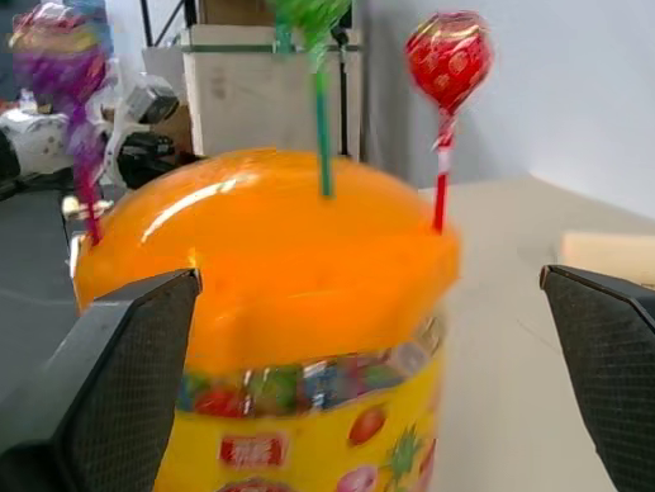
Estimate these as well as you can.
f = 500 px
What depth would a depth sensor at the camera report for the spot at pixel [383, 463]?
[a] 335 mm
[b] 169 mm
b
Which is at a greater distance from the camera, the spot at pixel [100, 69] or the spot at pixel [76, 374]?
[a] the spot at pixel [76, 374]
[b] the spot at pixel [100, 69]
b
Please report the distance between the lens and the jar at [295, 332].
[a] 135 mm
[b] 211 mm
[c] 329 mm
[d] 512 mm
a
